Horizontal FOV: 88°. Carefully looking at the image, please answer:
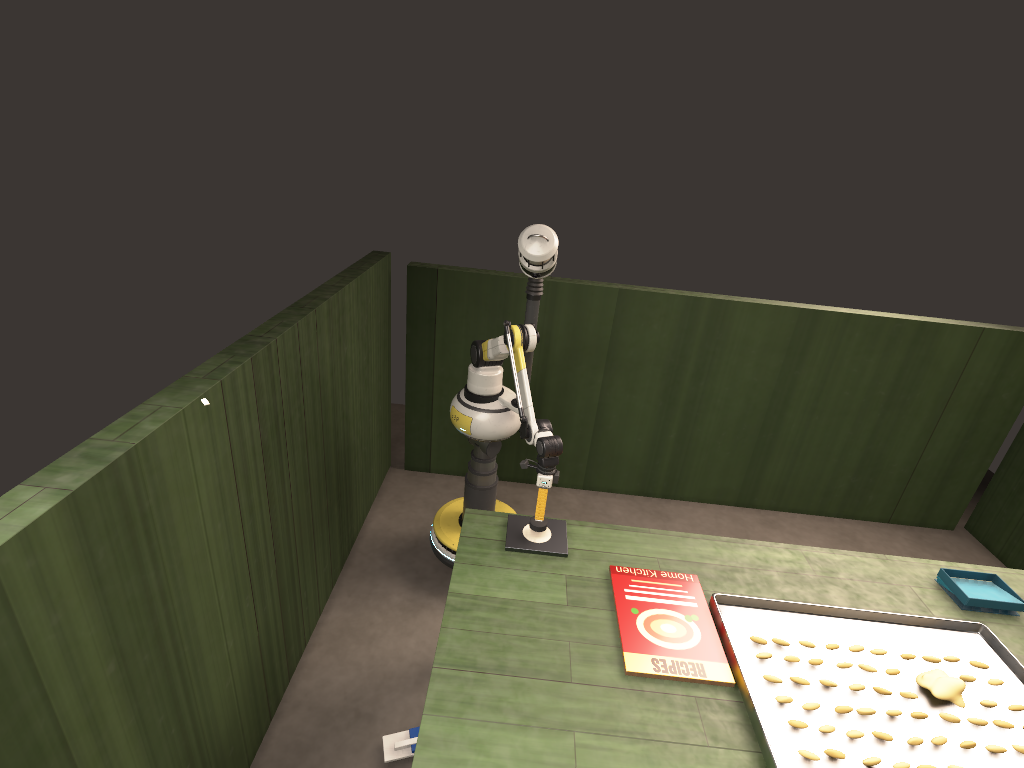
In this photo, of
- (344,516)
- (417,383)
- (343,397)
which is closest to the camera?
(343,397)

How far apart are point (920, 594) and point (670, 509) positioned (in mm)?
1587

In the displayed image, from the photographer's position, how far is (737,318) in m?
2.959

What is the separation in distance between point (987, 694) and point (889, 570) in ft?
1.603

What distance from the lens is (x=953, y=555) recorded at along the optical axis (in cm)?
324.3

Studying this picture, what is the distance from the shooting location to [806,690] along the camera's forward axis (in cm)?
146.7

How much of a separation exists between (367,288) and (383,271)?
288 mm

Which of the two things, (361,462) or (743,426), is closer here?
(361,462)

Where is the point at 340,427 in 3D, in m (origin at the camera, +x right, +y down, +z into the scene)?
(-0.774, 0.196, 2.409)

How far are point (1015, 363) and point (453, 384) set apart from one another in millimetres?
3178

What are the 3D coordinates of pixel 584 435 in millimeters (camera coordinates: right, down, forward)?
(451, 320, 3319)

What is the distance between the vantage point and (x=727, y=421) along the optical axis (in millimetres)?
3227

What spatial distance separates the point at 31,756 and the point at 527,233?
1.732 metres

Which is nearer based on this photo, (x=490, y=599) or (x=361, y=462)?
(x=490, y=599)

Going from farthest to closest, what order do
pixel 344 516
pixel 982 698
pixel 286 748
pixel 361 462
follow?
pixel 361 462, pixel 344 516, pixel 286 748, pixel 982 698

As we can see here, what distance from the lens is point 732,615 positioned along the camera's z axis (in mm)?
1682

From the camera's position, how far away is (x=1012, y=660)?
1594 millimetres

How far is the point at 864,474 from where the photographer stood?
3.331 m

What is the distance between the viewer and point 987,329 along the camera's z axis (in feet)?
9.552

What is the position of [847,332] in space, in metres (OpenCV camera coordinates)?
(1.860, -0.286, 2.959)

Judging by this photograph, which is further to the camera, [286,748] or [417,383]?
[417,383]

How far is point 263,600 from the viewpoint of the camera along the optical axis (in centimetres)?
179.7

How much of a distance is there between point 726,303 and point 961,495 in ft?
6.739
